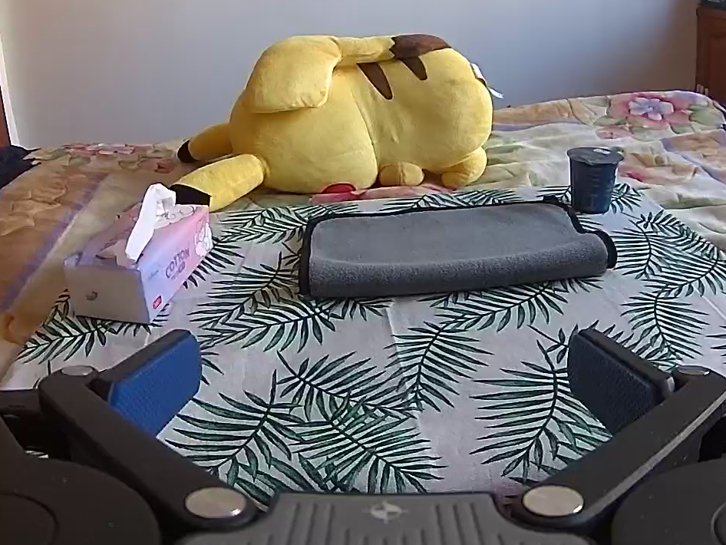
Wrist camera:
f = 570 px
Imagine wiping the image blank with a sideways stroke beginning at the left border. Does the dark blue cup vanish ahead of the centre point? no
In 'from the camera, the yellow plush toy is on the ___ of the dark blue cup', which option is incorrect, right or left? right
If an object sitting exactly at the photo's centre swapped places with the tissue box at (140, 265), which way would the tissue box at (140, 265) move, right or left? right
